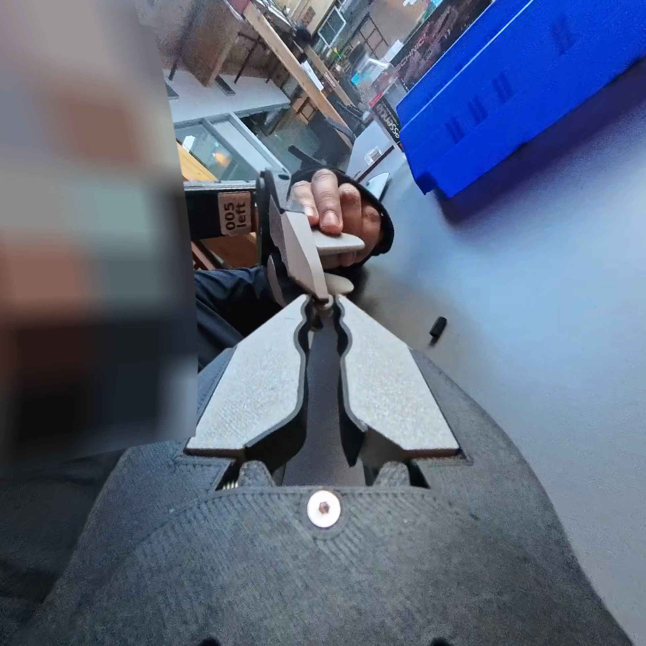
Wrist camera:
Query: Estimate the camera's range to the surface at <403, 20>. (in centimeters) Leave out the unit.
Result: 499.6
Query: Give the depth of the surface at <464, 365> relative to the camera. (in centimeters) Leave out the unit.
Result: 18.2
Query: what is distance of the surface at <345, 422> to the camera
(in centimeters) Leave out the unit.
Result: 7.5
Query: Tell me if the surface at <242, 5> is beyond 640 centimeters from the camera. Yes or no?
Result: No
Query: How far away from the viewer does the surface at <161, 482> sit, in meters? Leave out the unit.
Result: 0.057
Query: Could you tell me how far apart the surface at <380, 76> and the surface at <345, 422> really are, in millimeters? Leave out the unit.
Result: 617
